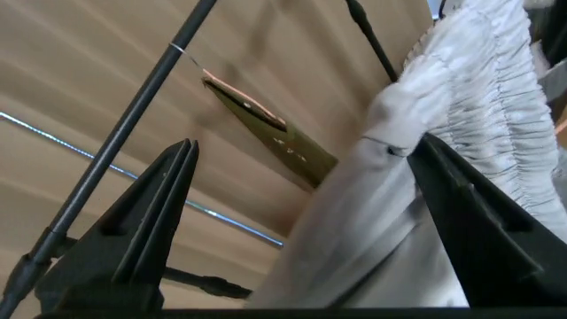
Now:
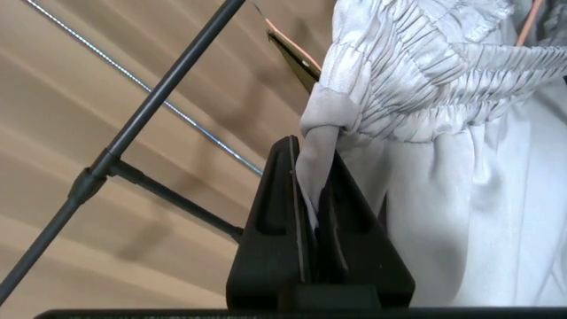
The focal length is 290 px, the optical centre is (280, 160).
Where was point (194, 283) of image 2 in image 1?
out of view
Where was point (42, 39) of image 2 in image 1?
out of view
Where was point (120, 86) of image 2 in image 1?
[49, 154]
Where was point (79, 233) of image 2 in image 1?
out of view
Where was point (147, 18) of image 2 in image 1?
[71, 80]
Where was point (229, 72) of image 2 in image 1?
[167, 121]
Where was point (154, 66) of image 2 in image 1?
[86, 127]
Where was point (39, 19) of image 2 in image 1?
out of view
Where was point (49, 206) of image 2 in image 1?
out of view
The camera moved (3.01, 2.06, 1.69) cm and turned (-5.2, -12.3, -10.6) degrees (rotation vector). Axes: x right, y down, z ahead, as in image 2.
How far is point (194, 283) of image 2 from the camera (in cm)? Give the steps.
In image 1: out of view, so can't triangulate
Depth by eye ≈ 85.0 cm
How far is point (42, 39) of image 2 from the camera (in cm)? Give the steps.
In image 1: out of view, so can't triangulate
Depth by eye ≈ 49.2 cm
